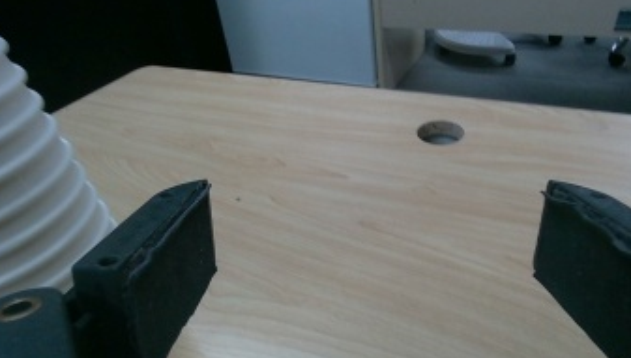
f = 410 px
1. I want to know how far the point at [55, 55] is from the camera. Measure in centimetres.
~140.2 centimetres
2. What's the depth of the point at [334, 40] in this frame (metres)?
~1.688 metres
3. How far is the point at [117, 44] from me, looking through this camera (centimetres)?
~156.9 centimetres
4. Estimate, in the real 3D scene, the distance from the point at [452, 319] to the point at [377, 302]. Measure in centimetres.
~4.9 centimetres
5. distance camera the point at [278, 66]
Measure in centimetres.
~191.4 centimetres
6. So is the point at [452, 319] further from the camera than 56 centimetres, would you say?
No
